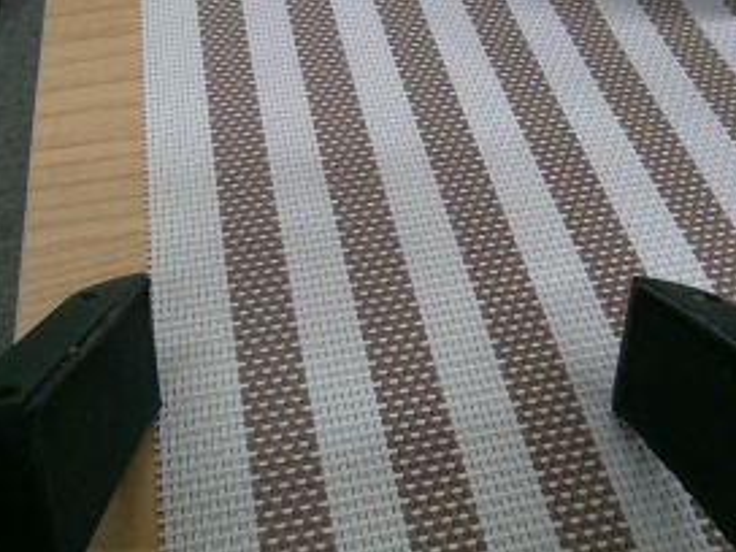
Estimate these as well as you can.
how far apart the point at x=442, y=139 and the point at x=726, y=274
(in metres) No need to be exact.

0.06

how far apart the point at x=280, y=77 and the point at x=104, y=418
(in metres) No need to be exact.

0.09

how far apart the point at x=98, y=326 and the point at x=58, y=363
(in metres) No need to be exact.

0.01

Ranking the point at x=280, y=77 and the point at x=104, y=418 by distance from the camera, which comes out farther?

point at x=280, y=77

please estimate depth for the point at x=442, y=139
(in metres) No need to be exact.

0.13

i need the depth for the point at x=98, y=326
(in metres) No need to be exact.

0.07

